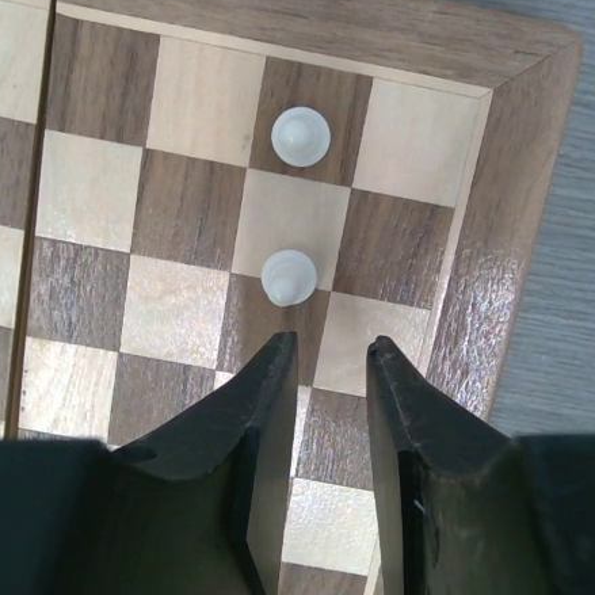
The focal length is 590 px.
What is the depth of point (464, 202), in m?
0.167
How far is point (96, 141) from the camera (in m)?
0.165
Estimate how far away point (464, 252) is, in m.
0.170
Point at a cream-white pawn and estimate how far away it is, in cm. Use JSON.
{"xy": [289, 273], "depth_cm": 17.1}
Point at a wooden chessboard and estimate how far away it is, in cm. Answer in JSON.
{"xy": [10, 114], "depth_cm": 16.3}
